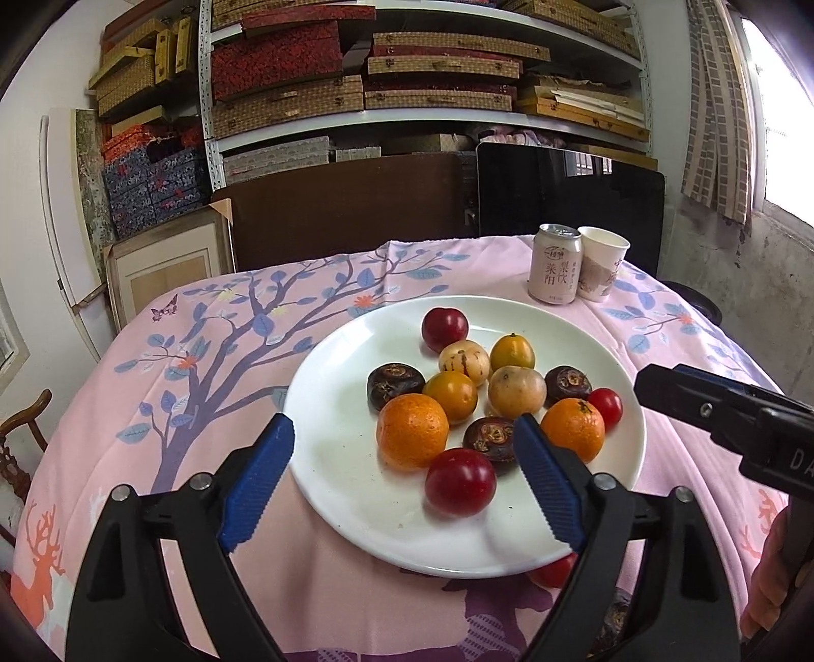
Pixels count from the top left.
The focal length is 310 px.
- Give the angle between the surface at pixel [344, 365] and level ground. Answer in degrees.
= 38
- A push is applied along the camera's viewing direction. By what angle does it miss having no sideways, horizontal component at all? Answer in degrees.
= 55
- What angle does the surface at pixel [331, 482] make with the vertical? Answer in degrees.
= 41
